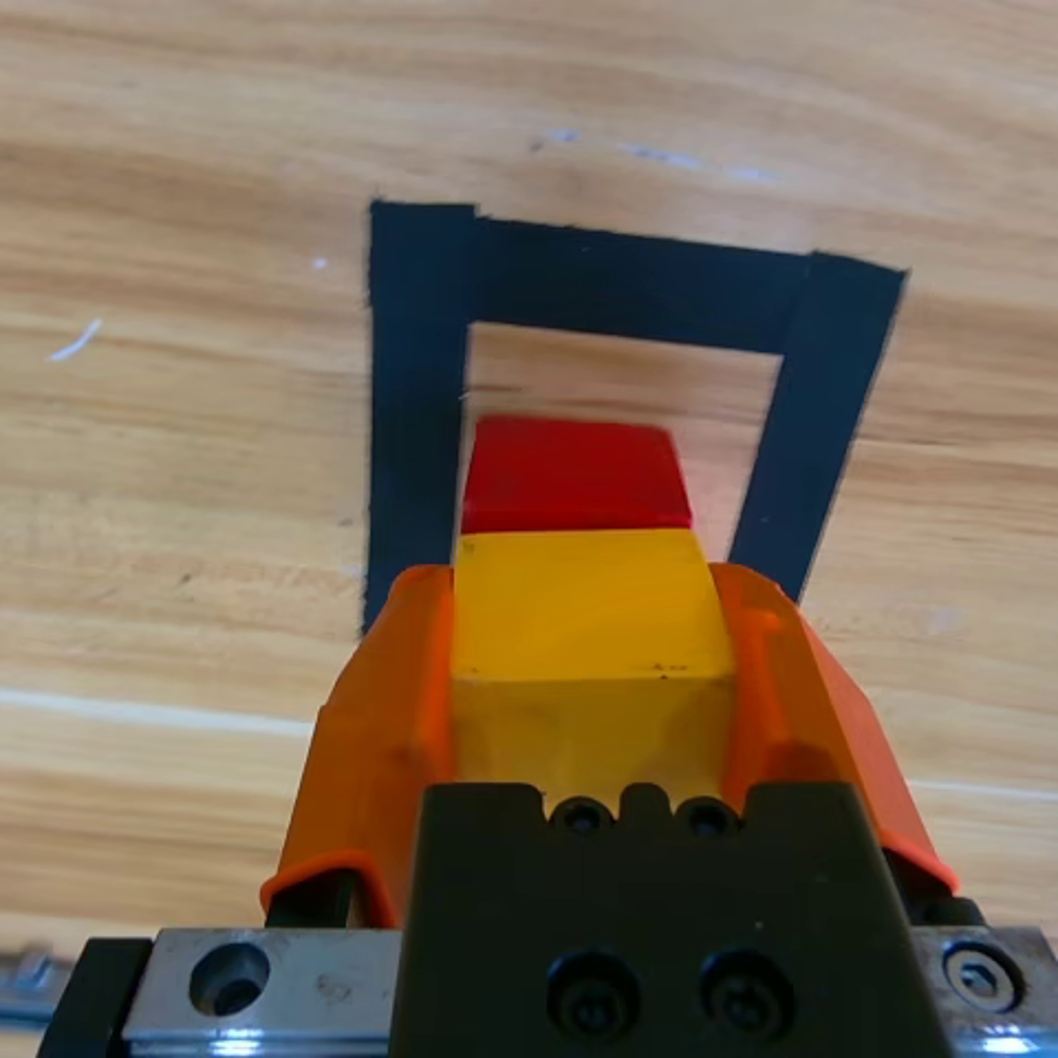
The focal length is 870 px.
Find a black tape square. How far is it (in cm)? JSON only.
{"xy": [635, 285], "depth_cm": 16.7}
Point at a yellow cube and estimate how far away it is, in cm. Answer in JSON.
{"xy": [591, 627], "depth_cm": 12.5}
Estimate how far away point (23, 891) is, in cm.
26.0
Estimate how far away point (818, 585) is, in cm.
20.1
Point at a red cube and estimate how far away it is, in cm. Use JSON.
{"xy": [574, 474], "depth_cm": 15.7}
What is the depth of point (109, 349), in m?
0.174
